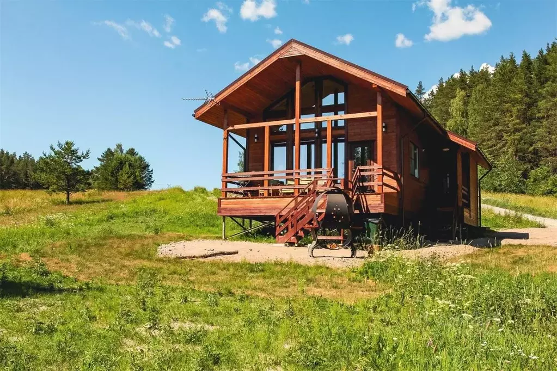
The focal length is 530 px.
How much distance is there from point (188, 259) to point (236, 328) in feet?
24.3

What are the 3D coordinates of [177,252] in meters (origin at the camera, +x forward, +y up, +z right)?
(14.49, -1.85, -2.79)

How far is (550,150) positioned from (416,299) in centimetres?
5679

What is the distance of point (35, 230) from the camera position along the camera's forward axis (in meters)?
18.2

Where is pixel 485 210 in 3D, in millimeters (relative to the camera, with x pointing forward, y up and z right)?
(32312, -1556, 12749)

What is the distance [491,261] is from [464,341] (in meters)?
7.55

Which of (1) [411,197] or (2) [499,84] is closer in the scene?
(1) [411,197]

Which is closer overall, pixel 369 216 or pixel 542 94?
pixel 369 216

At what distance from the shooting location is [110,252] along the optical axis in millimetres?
14469

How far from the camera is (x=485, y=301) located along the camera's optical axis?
692cm

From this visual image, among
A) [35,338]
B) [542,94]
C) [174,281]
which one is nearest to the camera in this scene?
[35,338]

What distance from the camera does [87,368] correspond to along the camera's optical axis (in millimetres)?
5078

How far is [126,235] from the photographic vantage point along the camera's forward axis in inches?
699

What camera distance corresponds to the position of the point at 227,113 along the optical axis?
19875 millimetres

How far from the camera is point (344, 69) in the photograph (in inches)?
671

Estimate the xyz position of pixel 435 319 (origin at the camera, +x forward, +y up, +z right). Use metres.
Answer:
(6.23, -1.59, 1.86)

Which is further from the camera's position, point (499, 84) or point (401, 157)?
point (499, 84)

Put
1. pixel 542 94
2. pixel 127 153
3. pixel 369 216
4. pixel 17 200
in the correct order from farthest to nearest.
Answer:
pixel 127 153, pixel 542 94, pixel 17 200, pixel 369 216

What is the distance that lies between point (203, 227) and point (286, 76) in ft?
26.9

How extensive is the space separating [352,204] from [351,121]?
4.58 m

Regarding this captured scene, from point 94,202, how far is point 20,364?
104 ft

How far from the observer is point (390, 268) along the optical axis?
34.6ft

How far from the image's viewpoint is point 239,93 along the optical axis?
63.5 feet
